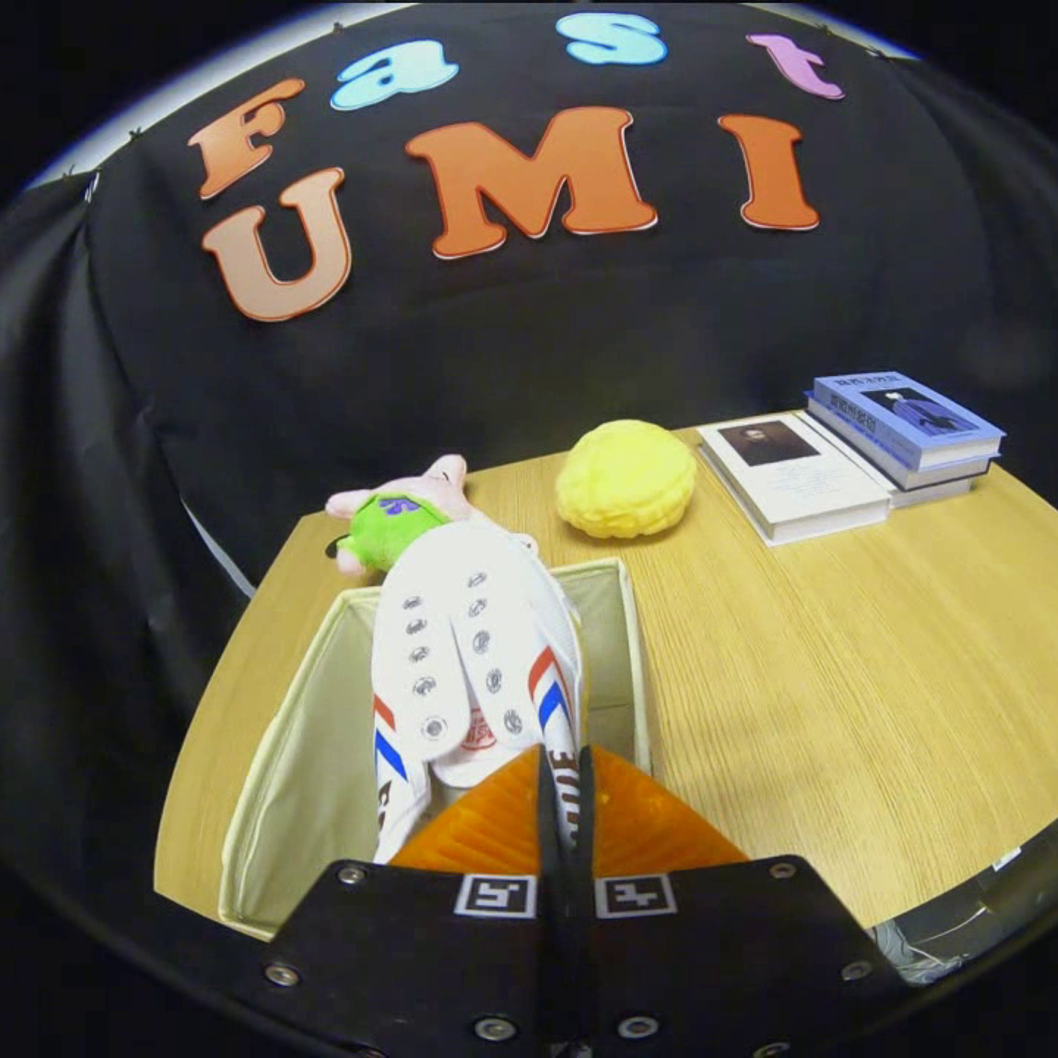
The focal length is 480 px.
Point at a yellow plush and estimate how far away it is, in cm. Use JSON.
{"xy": [623, 482], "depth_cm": 47.5}
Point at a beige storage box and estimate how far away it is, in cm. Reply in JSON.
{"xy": [303, 828], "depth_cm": 19.0}
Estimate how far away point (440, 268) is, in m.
0.611
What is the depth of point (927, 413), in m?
0.459
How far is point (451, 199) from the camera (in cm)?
53.0
